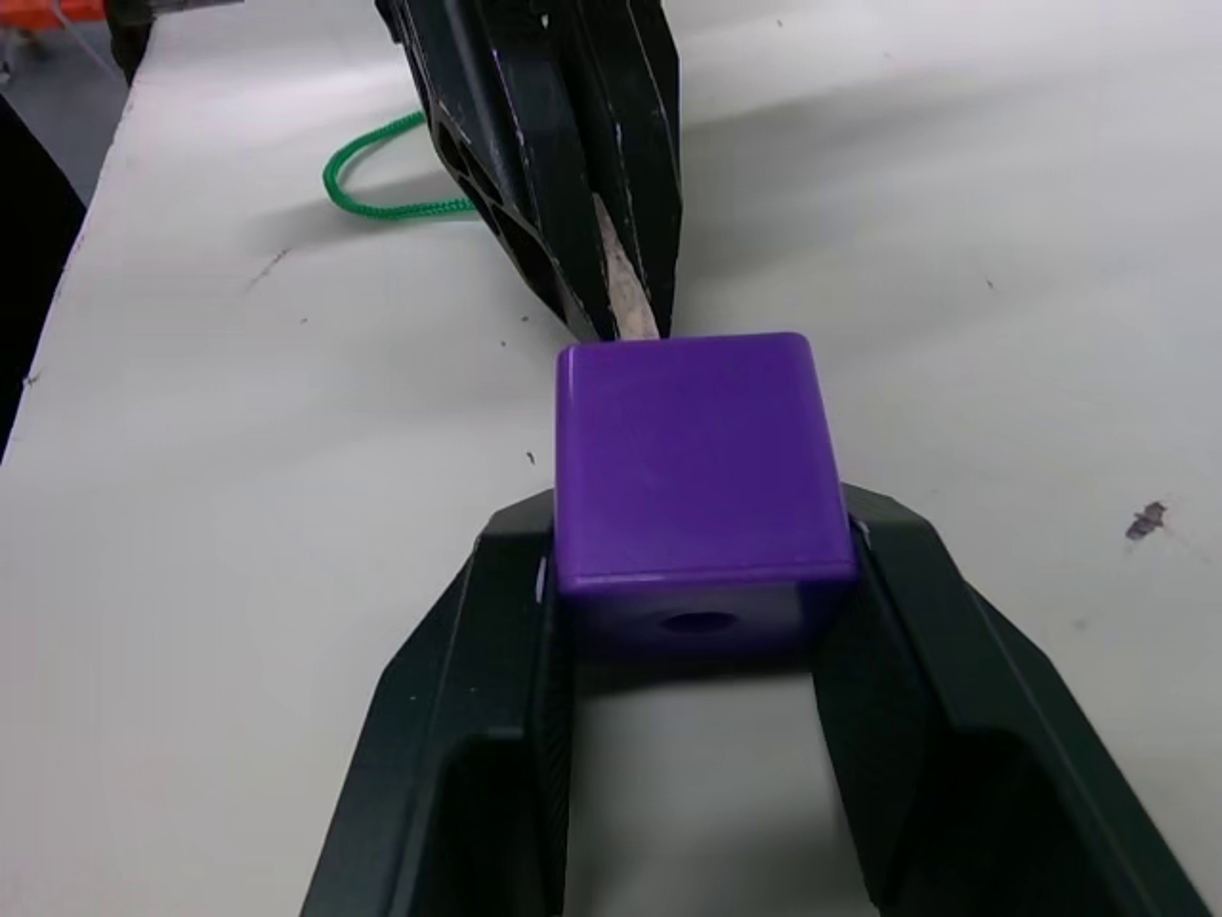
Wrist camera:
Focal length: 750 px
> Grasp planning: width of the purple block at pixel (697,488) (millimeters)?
28 millimeters
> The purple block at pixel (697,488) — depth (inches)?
2.9 inches
